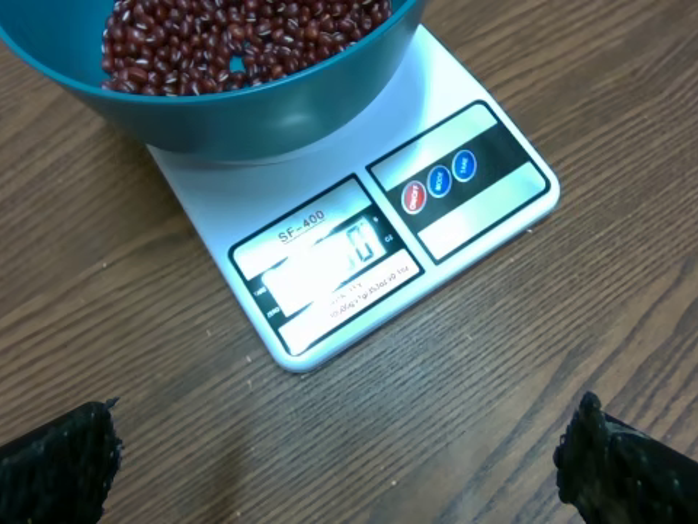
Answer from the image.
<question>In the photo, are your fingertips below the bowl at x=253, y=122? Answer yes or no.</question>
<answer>yes</answer>
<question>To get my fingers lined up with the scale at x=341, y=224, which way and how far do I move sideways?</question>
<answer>left: 0.2 centimetres</answer>
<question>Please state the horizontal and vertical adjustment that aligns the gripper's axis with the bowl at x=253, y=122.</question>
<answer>left: 2.9 centimetres, then up: 4.6 centimetres</answer>
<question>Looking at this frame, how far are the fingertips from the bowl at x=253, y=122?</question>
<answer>10.2 centimetres</answer>
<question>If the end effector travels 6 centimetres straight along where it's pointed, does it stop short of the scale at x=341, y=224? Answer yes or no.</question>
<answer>yes</answer>
